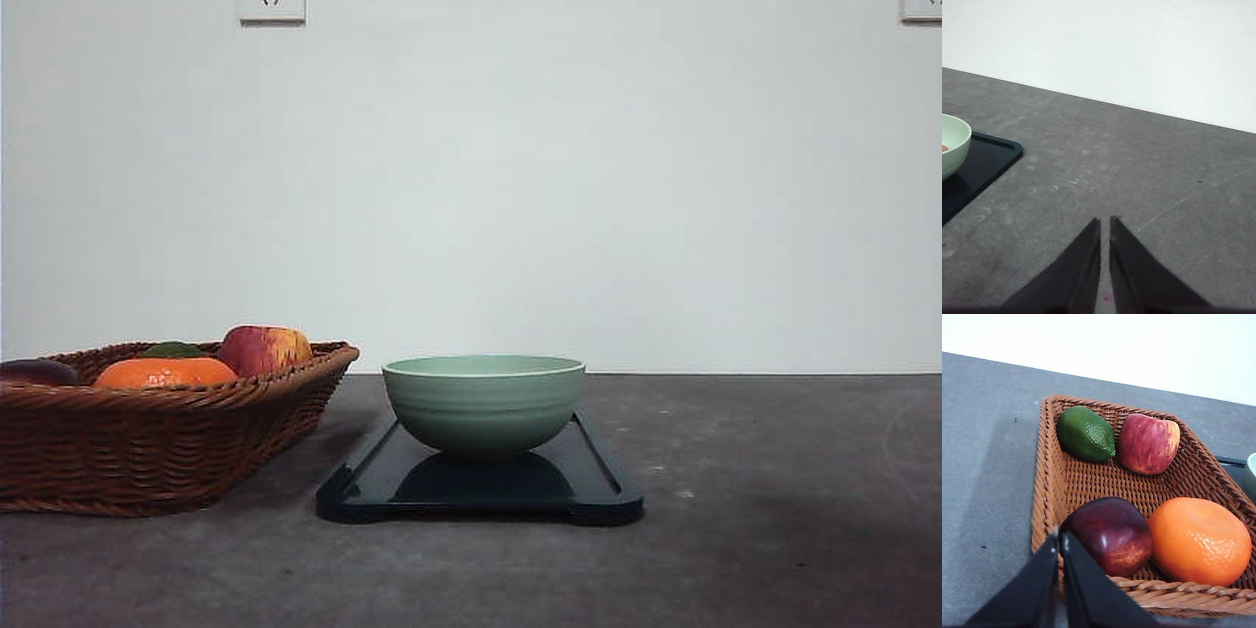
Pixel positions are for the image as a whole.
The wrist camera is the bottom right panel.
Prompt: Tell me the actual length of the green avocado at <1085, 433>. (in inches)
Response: 3.2 in

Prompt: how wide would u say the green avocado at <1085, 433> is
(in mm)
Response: 58 mm

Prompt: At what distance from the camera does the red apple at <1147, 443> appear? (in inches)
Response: 13.1 in

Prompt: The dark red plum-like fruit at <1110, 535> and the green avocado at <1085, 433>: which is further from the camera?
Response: The green avocado

